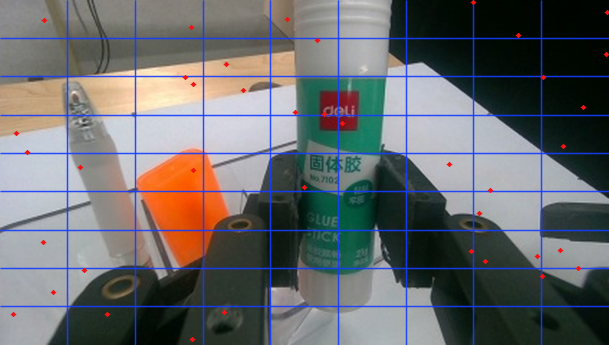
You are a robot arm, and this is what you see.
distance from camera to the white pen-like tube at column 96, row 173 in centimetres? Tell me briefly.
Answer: Depth: 9.2 cm.
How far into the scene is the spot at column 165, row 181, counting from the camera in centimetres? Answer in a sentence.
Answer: It's 9.8 cm away.
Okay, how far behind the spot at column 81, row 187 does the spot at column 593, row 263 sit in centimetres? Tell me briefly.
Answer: Around 4.7 cm deeper.
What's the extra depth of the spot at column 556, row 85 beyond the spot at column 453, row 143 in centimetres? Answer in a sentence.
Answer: The spot at column 556, row 85 is 22.0 cm farther back.
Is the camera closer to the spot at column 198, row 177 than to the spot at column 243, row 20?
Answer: Yes.
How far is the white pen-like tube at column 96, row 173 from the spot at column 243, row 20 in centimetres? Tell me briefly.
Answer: Close to 211.1 cm.
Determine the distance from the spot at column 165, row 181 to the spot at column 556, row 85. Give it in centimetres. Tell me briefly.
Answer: ~70.8 cm
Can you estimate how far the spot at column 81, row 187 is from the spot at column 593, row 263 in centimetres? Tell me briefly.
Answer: 41.6 cm
